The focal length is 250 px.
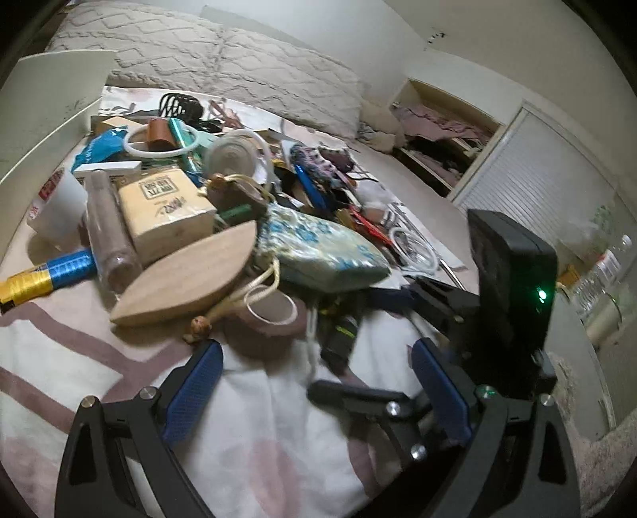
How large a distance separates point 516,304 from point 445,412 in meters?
0.061

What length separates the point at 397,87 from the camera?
4.273 feet

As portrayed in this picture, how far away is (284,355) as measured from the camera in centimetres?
13.4

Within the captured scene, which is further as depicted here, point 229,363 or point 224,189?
point 224,189

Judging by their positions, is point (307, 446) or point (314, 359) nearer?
point (307, 446)

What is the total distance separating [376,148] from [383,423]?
1.402 m

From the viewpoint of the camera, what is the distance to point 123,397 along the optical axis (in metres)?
0.071

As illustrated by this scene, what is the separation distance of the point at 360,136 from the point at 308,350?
4.281ft

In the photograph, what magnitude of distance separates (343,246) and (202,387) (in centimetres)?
13.8

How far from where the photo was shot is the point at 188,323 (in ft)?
0.377

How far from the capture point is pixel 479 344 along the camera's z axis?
0.129 m

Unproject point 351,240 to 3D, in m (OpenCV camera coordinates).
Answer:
(0.030, -0.027, 0.201)

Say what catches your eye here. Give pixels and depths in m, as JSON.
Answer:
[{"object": "yellow packet", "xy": [167, 207], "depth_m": 0.118}, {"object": "brown tape roll", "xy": [267, 323], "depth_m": 0.116}]

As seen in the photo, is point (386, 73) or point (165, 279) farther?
point (386, 73)

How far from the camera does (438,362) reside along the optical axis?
0.294ft

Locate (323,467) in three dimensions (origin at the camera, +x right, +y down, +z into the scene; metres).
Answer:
(0.004, 0.097, 0.094)

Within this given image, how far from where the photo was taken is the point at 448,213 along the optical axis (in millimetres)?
887

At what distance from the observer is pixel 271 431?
0.097 m
